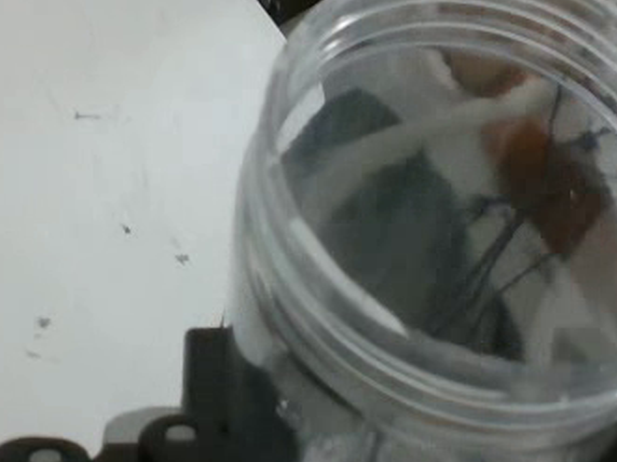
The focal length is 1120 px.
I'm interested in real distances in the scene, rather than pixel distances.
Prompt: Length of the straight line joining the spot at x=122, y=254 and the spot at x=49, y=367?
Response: They're about 9.9 cm apart.

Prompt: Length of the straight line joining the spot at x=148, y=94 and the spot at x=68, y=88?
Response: They're about 7.4 cm apart.

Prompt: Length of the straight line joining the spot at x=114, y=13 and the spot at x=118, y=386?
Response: They're about 25.2 cm apart.

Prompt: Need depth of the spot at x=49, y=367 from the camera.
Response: Estimated at 54.9 cm.

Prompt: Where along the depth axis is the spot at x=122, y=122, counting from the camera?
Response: 67.4 cm from the camera.

